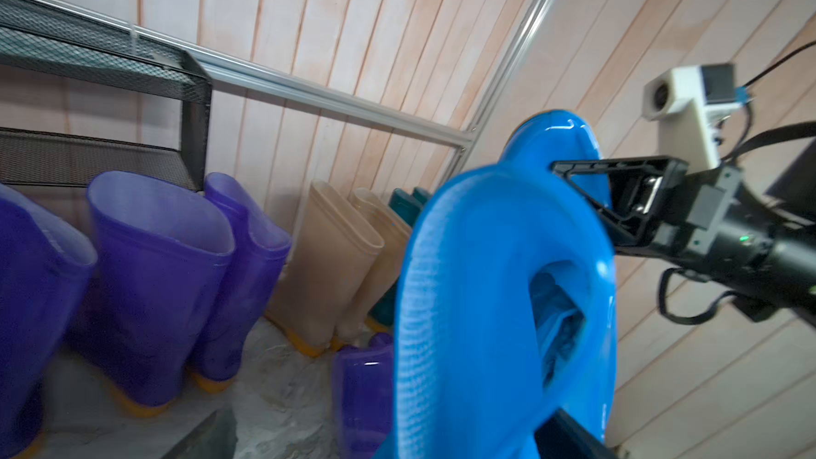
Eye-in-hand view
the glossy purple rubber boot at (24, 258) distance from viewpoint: 25.1 cm
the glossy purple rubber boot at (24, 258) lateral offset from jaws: Left 29.5 cm
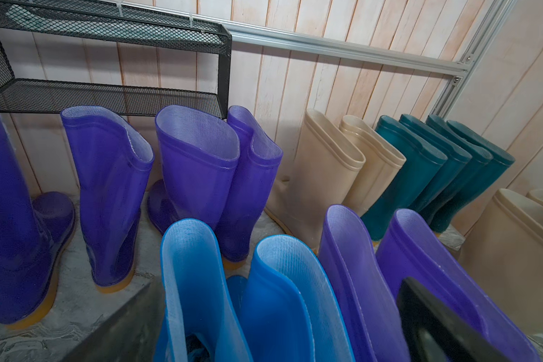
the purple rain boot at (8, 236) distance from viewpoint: 29.3 cm
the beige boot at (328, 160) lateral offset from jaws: Right 8.0 cm
